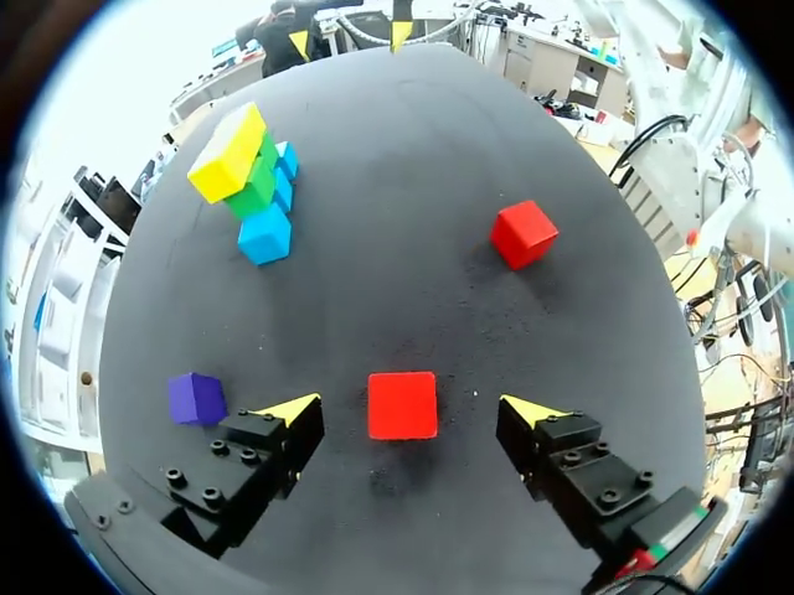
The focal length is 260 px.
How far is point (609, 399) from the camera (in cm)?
12.5
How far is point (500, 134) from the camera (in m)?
0.230
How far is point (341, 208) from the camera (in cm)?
19.2
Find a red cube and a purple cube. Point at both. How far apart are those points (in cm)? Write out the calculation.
Red cube: pixel (403, 404), depth ≈ 10.8 cm
Purple cube: pixel (196, 397), depth ≈ 11.2 cm
Difference across the image ≈ 12.8 cm
Depth difference = 11.2 - 10.8 = 0.4 cm
Straight-line distance = √(difference across the image² + depth difference²) = √(12.8² + 0.4²) = 12.8 cm
